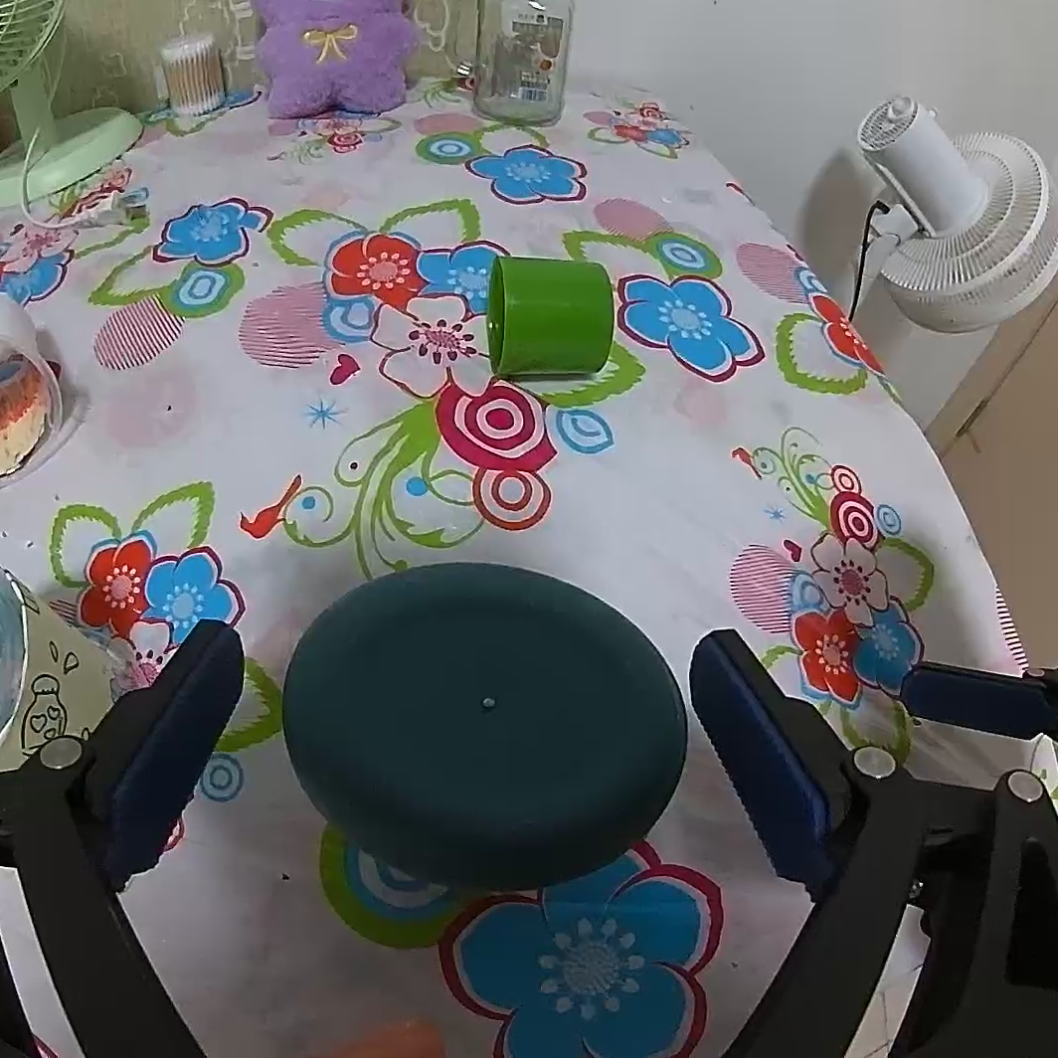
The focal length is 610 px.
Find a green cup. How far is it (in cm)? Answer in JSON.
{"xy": [549, 318], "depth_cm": 23.7}
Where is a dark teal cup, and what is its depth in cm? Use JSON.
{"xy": [487, 746], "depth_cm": 7.8}
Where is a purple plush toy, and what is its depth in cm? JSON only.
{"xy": [333, 20], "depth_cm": 39.2}
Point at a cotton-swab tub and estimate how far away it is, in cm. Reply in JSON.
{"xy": [194, 75], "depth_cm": 44.9}
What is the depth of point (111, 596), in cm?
19.9
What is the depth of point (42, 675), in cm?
12.3
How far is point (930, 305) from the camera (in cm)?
52.7
